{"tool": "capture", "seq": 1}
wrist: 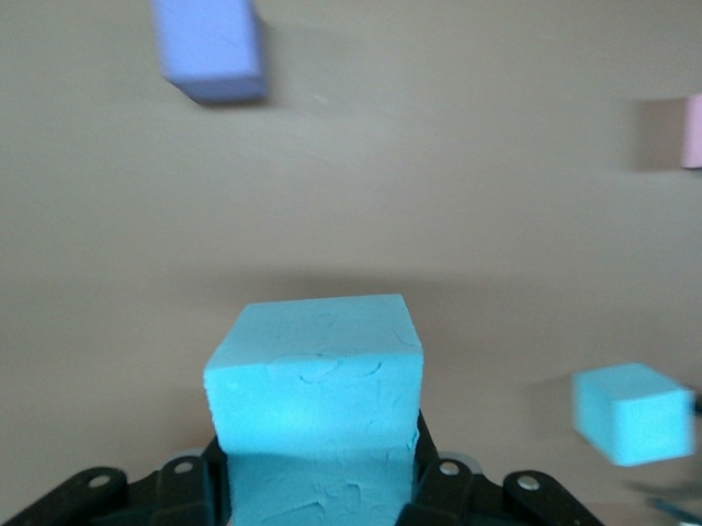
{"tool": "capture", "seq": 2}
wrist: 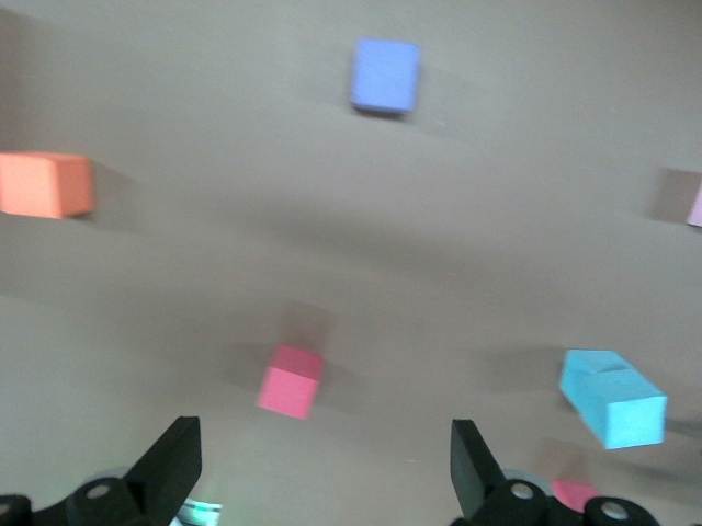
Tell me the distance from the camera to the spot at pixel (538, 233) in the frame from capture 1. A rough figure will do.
~37 cm.
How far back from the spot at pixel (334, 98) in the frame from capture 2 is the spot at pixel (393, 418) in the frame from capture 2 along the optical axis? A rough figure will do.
~12 cm.
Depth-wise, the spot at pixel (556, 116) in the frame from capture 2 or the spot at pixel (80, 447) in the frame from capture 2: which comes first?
The spot at pixel (556, 116) in the frame from capture 2.
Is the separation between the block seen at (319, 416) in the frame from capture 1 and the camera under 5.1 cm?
No.
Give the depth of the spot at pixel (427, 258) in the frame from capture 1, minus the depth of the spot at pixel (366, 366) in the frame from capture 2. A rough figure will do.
-20 cm.
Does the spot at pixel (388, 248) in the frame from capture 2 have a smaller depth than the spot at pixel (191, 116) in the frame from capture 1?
No.
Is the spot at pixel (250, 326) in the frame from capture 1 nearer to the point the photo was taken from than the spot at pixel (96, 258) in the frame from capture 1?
Yes.
